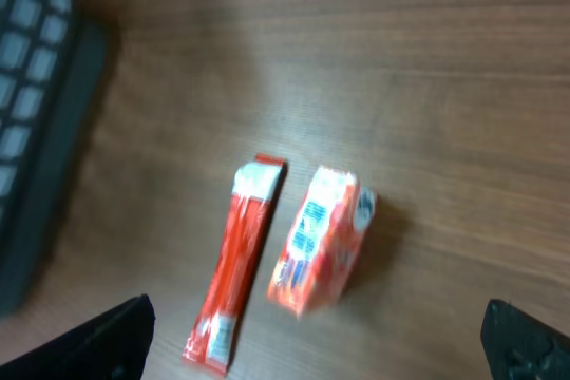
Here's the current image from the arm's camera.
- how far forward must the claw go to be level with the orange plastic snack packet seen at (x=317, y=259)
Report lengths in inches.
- About 2.5 in.
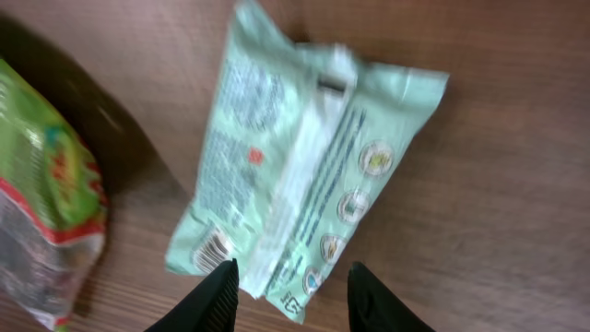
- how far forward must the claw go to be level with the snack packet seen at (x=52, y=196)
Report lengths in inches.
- About 2.5 in.
